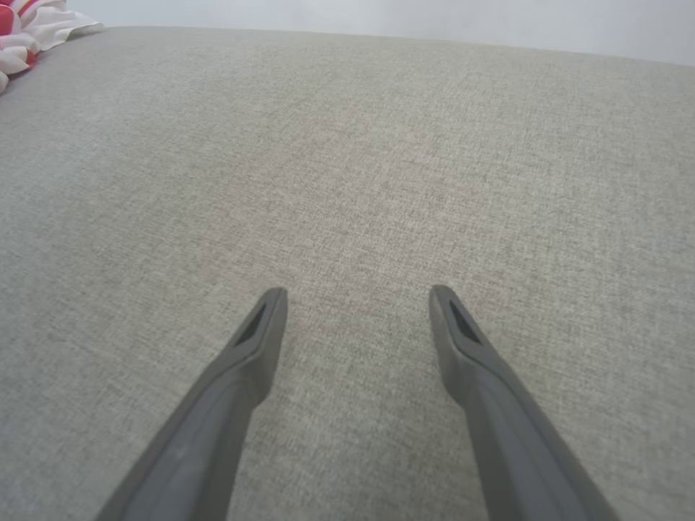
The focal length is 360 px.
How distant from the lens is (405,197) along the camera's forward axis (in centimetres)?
14.0

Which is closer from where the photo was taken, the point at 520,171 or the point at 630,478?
the point at 630,478

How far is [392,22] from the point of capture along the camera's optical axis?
0.43 metres

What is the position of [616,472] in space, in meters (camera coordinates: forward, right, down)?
(0.073, 0.063, 0.049)

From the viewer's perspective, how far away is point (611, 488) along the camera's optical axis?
0.232ft

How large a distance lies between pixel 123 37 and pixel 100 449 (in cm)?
39.2

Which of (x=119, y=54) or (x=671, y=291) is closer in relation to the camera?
(x=671, y=291)

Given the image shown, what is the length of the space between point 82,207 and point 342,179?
0.391ft

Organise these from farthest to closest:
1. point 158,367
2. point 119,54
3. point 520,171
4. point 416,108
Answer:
point 119,54, point 416,108, point 520,171, point 158,367

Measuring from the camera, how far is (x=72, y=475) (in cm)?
9.6

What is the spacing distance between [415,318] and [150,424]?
8.3 centimetres

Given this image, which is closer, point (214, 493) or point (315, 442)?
point (214, 493)

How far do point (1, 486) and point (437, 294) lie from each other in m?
0.14

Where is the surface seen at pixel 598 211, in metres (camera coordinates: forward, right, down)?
(0.122, 0.090, -0.018)

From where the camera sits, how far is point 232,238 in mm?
139

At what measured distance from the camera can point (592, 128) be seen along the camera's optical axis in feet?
0.51

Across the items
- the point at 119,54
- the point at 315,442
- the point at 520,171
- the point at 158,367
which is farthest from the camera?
the point at 119,54

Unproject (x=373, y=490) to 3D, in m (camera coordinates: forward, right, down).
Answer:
(0.080, 0.006, 0.055)

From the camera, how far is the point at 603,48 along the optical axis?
13.68 inches

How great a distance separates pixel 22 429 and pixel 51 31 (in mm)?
452

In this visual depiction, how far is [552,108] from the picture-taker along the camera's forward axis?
0.17 m

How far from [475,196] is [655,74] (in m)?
0.16

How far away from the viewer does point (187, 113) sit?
207 mm
